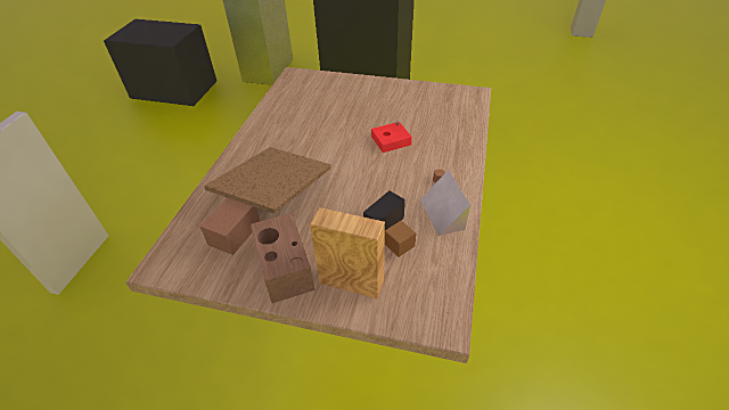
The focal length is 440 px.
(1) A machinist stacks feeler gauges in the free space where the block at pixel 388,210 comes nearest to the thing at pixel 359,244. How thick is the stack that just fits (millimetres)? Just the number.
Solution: 86
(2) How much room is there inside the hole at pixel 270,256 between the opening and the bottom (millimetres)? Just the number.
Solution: 15
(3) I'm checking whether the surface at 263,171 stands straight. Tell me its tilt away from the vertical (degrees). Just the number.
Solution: 75
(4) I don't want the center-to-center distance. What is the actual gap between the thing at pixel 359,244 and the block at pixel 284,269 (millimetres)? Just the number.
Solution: 12
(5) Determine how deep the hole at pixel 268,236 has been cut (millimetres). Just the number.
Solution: 39
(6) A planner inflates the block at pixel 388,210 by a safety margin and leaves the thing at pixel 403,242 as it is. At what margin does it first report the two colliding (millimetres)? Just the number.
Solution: 14
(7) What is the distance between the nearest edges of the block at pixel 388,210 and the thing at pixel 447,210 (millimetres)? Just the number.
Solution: 48
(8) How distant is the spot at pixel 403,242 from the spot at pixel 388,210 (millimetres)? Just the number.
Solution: 70
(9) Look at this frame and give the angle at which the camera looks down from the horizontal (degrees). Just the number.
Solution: 45
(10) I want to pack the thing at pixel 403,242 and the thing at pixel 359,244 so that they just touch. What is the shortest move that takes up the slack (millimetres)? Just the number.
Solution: 58
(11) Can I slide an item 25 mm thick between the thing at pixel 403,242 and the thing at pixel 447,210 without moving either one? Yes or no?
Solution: yes
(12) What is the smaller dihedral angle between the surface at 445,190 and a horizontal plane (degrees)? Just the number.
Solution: 51
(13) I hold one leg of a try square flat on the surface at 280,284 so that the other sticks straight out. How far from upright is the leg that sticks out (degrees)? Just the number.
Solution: 90
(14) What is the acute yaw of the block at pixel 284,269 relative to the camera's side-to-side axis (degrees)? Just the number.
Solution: 70
